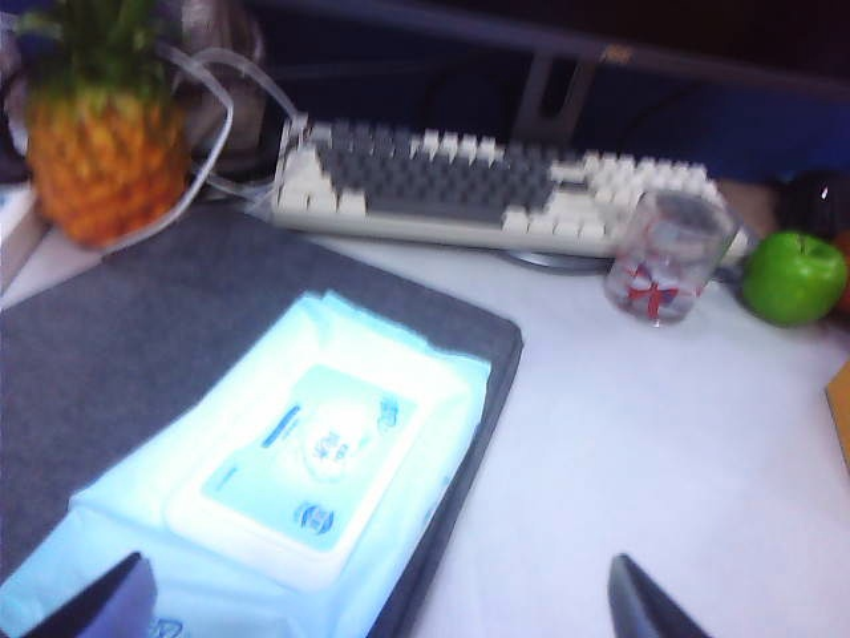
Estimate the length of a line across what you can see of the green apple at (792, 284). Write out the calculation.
Physical span ≈ 8.1 cm
Opposite edges: (781, 325), (806, 235)
Apparent span = √((806 - 781)² + (325 - 235)²) = 93 px
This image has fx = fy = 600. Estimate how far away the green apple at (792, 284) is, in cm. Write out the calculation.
Depth = focal length · physical span / apparent span = 600 · 8.1 / 93 = 52.3 cm
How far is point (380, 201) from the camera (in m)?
0.510
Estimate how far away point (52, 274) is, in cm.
40.6
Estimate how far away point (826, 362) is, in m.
0.512
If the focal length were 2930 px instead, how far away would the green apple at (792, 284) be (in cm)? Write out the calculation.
Depth = focal length · physical span / apparent span = 2930 · 8.1 / 93 = 255.2 cm
